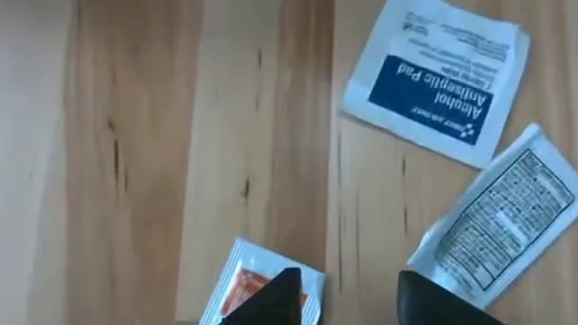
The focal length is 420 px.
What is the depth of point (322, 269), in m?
0.13
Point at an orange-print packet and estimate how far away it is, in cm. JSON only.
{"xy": [241, 285], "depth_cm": 12.5}
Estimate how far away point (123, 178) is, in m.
0.13
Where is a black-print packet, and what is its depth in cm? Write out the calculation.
Position in the image: (503, 231)
Edges: (467, 190), (535, 259)
Size in the image = sqrt((535 - 467)^2 + (259 - 190)^2) = 97 px
True size: about 2.9 cm
Depth = focal length * true size / size in the image = 420 * 2.9 / 97 = 12.6 cm
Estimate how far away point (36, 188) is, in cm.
12.9
